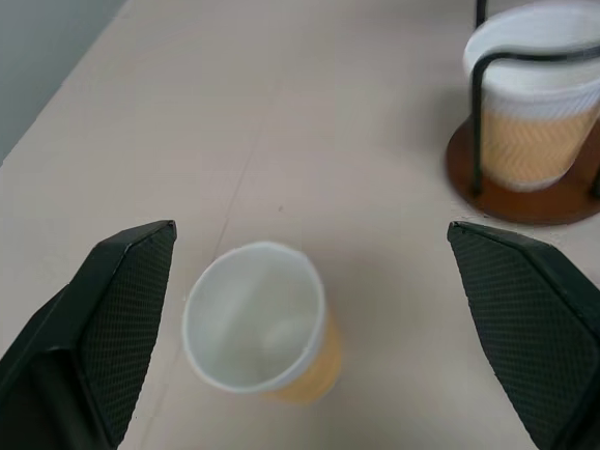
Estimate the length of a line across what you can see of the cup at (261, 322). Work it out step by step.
Physical size ≈ 7.0 cm
Edges: (261, 243), (261, 393)
Size in the image = 393 - 243 = 150 px
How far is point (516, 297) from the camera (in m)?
0.076
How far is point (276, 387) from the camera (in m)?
0.192
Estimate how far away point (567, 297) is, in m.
0.064
